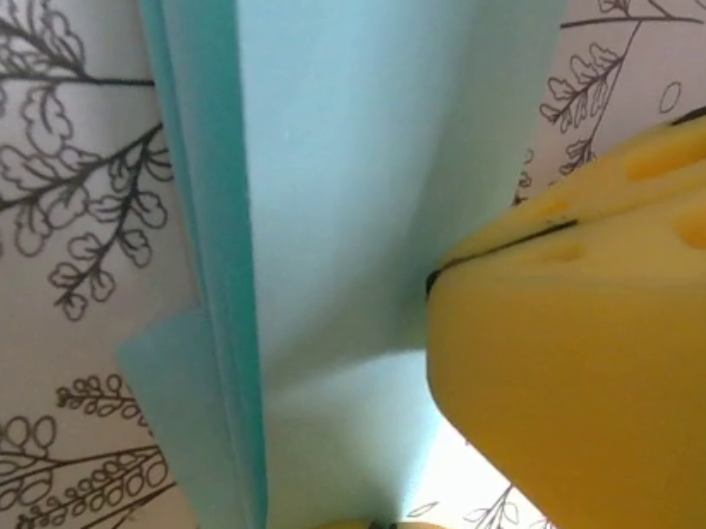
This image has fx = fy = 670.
Prompt: Which is farther out, the point at (x=48, y=106) or the point at (x=379, y=481)?
[A] the point at (x=48, y=106) [B] the point at (x=379, y=481)
Response: [B]

Prompt: From the camera, how far is the point at (x=703, y=523)?
[A] 7.5 centimetres [B] 4.4 centimetres
Response: [B]

Prompt: Depth to the point at (x=456, y=173), please.
[A] 7.5 centimetres [B] 4.5 centimetres
Response: [A]

Prompt: Camera-to-point at (x=506, y=196) range?
[A] 16.8 centimetres [B] 8.6 centimetres [C] 65.1 centimetres [D] 33.1 centimetres
Response: [B]

Prompt: What is the direct line distance between the point at (x=506, y=196) and the point at (x=574, y=185)?
Response: 1.3 centimetres

Prompt: Judging by depth only, is the point at (x=465, y=449) nearer to the viewer than the point at (x=574, y=185)?
[A] No [B] Yes
Response: [A]

Prompt: Taking depth into account, what's the distance between the point at (x=456, y=173) and the point at (x=48, y=106)?
[A] 4.1 centimetres [B] 17.0 centimetres [C] 8.4 centimetres [D] 2.0 centimetres
Response: [A]

Prompt: Based on this photo, what's the distance between the point at (x=465, y=449) and the point at (x=379, y=481)?
Response: 1.9 centimetres

